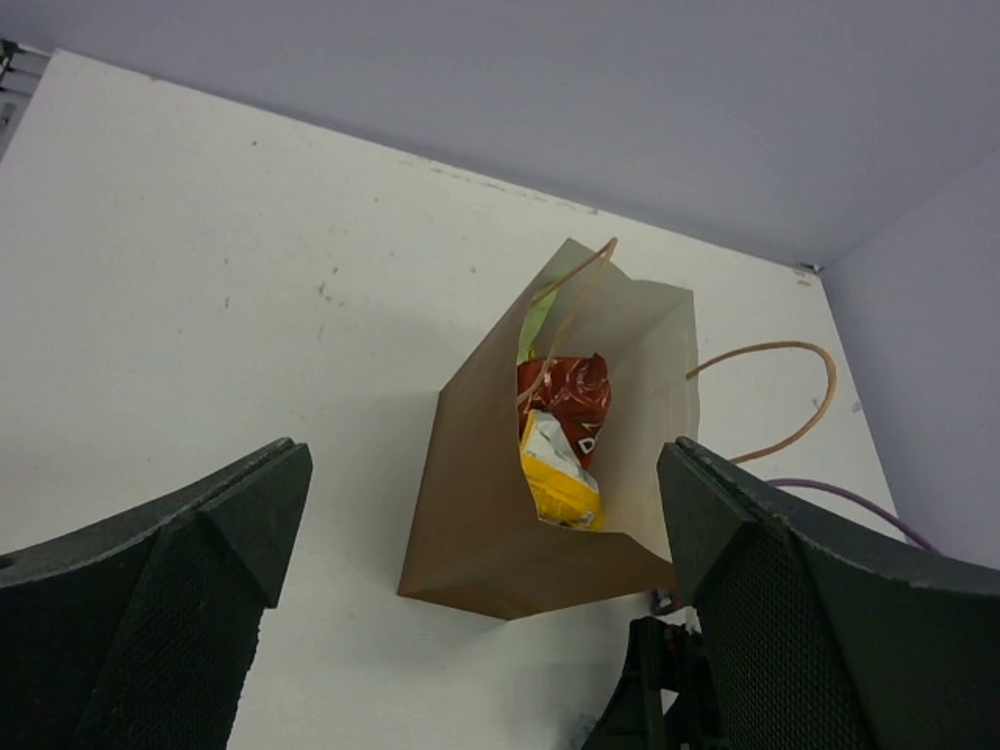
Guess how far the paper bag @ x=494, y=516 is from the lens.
It's roughly 0.363m from the lens.

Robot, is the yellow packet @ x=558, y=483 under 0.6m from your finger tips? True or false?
true

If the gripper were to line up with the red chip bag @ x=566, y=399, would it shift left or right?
Right, that's it.

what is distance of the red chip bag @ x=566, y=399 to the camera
It's roughly 0.442m from the lens.

